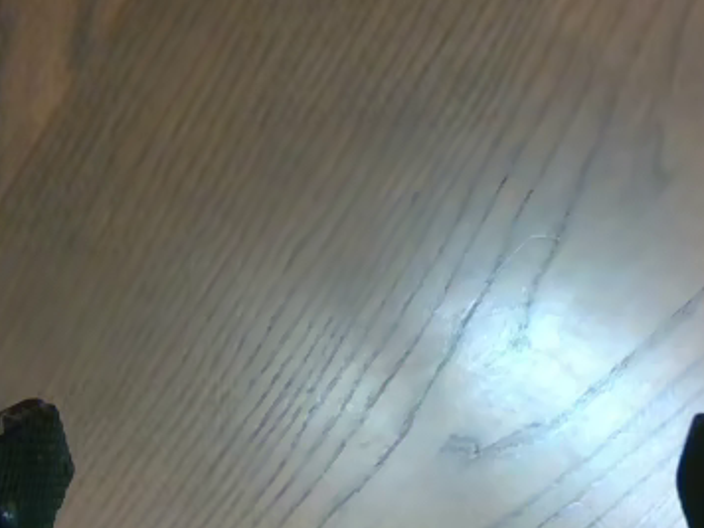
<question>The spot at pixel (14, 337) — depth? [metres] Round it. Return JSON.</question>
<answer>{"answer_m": 0.22}</answer>
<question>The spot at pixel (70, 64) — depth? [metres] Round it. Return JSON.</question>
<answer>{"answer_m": 0.19}</answer>
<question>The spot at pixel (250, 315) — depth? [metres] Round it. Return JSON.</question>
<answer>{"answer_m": 0.22}</answer>
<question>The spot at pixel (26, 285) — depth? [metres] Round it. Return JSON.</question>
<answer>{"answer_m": 0.21}</answer>
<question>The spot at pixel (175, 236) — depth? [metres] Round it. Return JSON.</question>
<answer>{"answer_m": 0.21}</answer>
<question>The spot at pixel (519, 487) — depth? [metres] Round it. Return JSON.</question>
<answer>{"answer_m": 0.26}</answer>
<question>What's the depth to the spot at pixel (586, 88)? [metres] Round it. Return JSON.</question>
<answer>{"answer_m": 0.20}</answer>
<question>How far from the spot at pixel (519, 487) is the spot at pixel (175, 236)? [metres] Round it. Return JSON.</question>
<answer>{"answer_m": 0.17}</answer>
